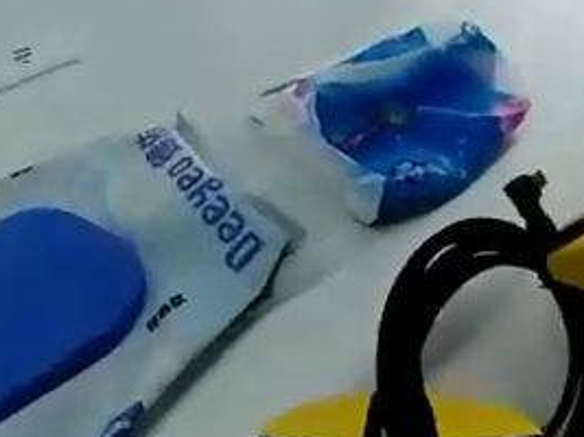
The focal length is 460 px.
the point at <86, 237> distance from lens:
19.8 cm
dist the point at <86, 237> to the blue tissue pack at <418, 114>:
18.2 cm
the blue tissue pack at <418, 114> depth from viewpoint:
24.2 cm
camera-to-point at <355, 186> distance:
21.3 cm
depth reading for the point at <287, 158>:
23.2 cm
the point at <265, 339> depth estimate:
17.4 cm
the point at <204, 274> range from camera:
19.0 cm
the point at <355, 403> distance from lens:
10.2 cm
